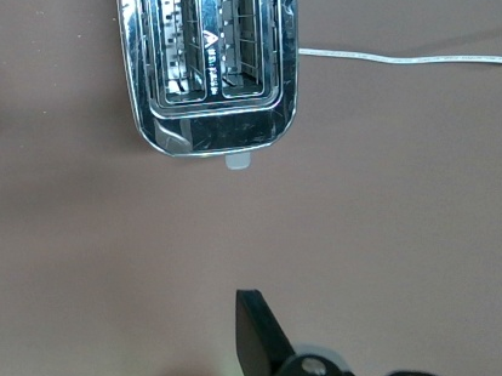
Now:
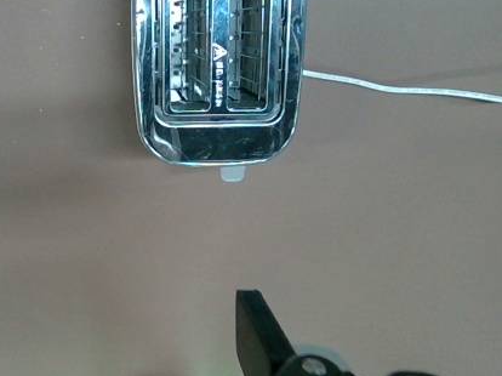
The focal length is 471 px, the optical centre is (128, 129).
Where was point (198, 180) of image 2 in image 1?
[208, 169]
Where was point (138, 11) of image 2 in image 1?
[124, 5]
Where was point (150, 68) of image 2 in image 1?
[142, 61]
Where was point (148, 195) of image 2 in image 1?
[159, 189]
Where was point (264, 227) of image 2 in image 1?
[280, 212]
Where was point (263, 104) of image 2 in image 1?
[261, 88]
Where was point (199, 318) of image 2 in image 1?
[221, 308]
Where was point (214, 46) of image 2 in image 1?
[204, 33]
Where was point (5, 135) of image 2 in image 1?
[11, 140]
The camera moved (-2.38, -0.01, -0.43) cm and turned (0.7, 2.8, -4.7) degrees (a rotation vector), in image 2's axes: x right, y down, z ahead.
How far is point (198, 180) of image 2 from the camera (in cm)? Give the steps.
Match in image 1: (208, 169)
Lens distortion: small
Without the rotation = (208, 169) rotated by (-0.7, -2.8, 4.7) degrees = (181, 180)
Disparity in x = 181 - 198 = -17 px
Pixels from centre = 181 - 128 = 53 px
Depth = (focal length × move right - pixels from centre × move ahead) / disparity = (471 × (-2.38) - 53 × (-0.43)) / (-17) = (-1120.98 - (-22.79)) / (-17) = -1098.19 / (-17) = 64.6 cm
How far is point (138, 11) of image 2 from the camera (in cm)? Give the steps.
Match in image 1: (124, 5)
Lens distortion: small
Without the rotation = (124, 5) rotated by (-0.7, -2.8, 4.7) degrees = (111, 10)
Disparity in x = 111 - 138 = -27 px
Pixels from centre = 111 - 128 = -17 px
Depth = (focal length × move right - pixels from centre × move ahead) / disparity = (471 × (-2.38) - (-17) × (-0.43)) / (-27) = (-1120.98 - 7.31) / (-27) = -1128.29 / (-27) = 41.8 cm
